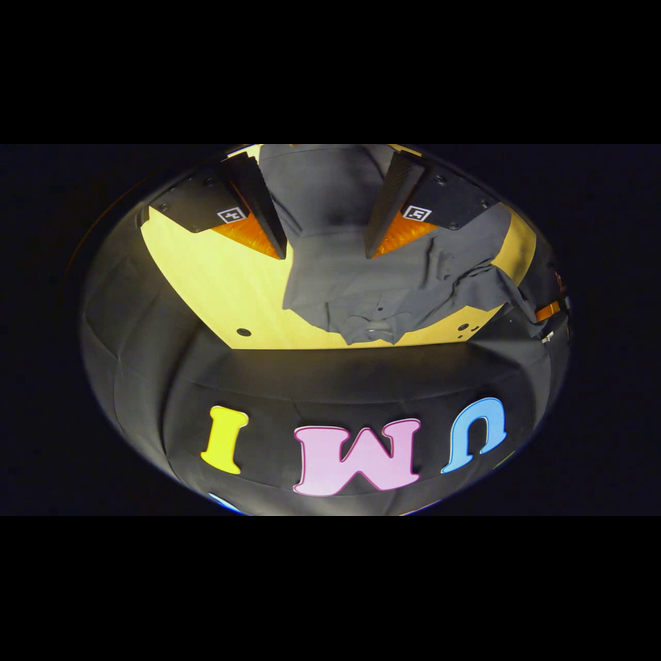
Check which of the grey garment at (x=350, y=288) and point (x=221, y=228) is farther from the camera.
The grey garment at (x=350, y=288).
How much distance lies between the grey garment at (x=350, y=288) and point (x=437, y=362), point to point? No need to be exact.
18in.
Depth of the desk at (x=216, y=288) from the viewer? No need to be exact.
14in.
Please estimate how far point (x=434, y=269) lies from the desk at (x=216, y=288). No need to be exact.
20in.
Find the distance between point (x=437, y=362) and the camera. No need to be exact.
20in.
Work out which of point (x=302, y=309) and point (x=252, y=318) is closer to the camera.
Point (x=302, y=309).
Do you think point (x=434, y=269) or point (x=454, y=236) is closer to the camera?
Point (x=454, y=236).
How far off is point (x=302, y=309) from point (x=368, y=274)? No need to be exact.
7in.
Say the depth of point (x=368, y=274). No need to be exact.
13in.
